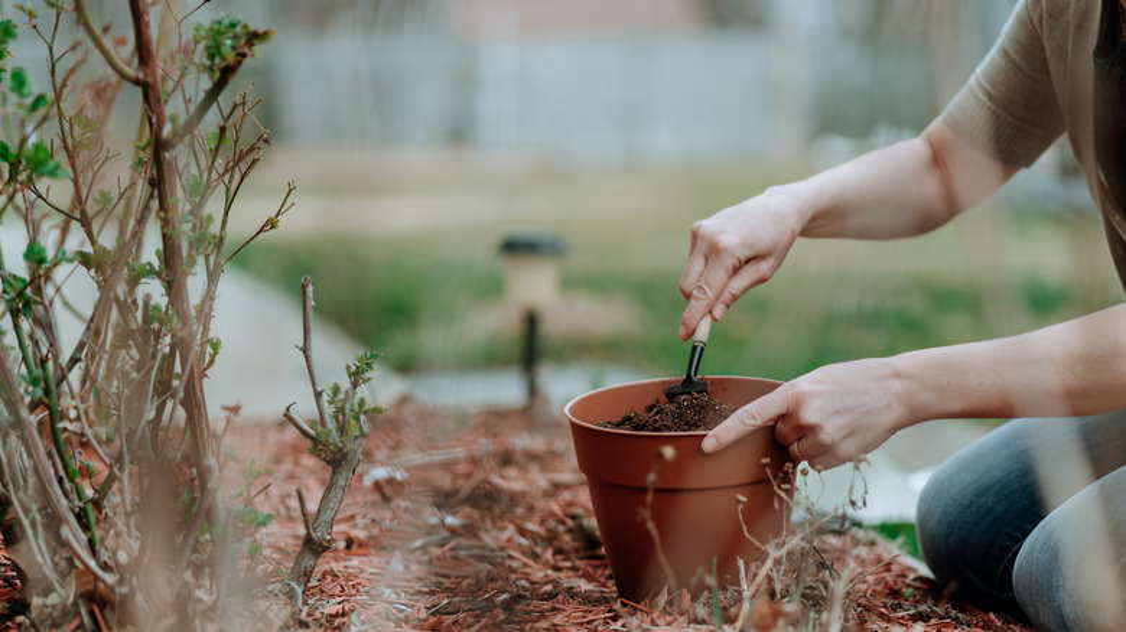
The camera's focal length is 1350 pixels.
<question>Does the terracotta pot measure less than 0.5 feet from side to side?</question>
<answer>no</answer>
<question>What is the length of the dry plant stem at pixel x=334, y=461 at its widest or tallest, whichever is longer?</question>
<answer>about 0.9 feet</answer>
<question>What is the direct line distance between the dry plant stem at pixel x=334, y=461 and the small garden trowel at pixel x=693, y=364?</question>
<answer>about 1.2 feet</answer>
